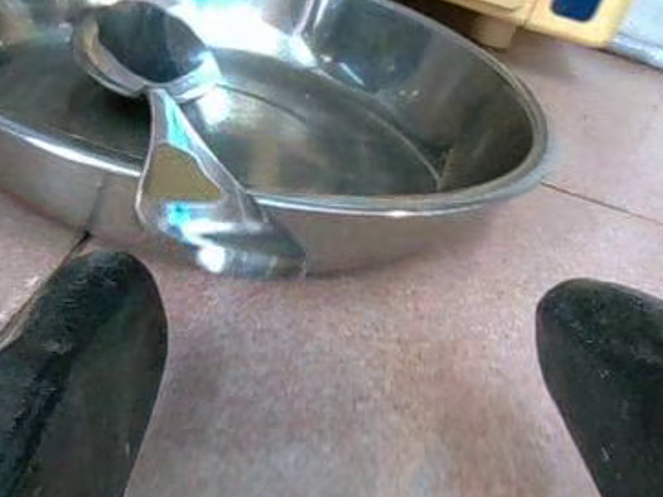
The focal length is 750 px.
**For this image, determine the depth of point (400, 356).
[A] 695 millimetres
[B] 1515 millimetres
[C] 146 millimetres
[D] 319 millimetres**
[C] 146 millimetres

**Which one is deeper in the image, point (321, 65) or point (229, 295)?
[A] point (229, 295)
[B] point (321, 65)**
[B] point (321, 65)

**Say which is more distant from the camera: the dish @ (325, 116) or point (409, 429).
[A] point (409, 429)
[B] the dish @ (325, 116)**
[B] the dish @ (325, 116)

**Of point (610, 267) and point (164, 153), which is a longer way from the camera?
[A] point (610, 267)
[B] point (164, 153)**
[A] point (610, 267)

